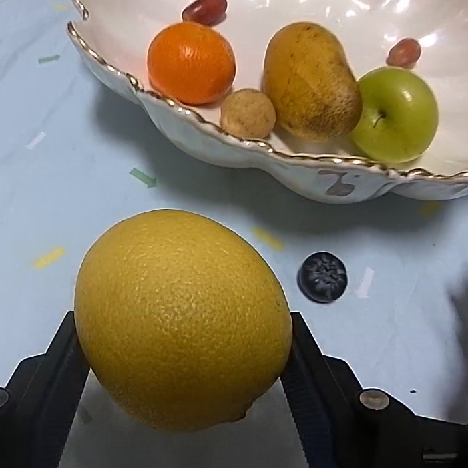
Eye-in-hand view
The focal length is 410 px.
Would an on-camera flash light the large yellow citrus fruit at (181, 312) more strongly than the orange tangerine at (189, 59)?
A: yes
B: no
A
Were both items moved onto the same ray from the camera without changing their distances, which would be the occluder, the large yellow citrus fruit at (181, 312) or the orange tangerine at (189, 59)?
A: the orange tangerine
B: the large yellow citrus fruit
B
